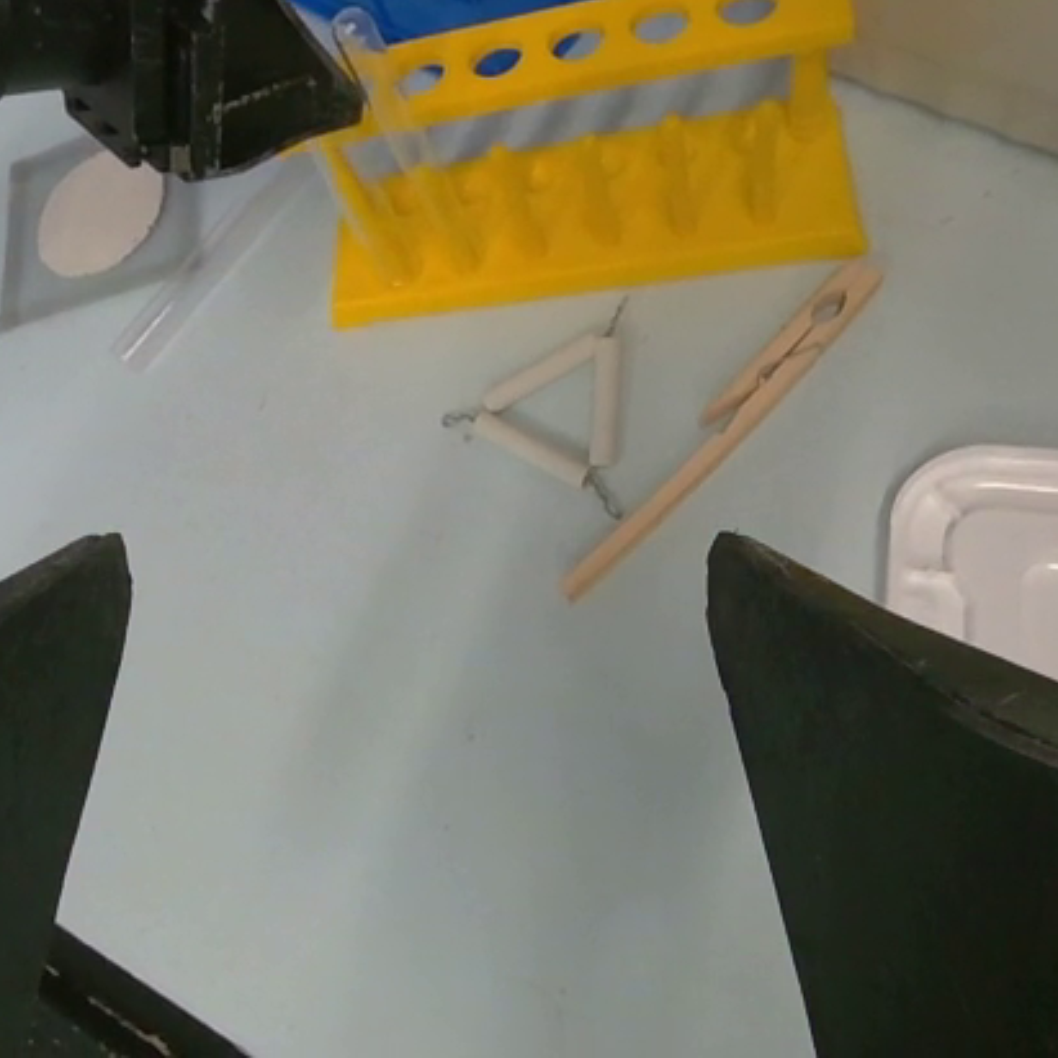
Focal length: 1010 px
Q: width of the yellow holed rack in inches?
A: 4.5in
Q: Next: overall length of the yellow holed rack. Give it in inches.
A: 8.2in
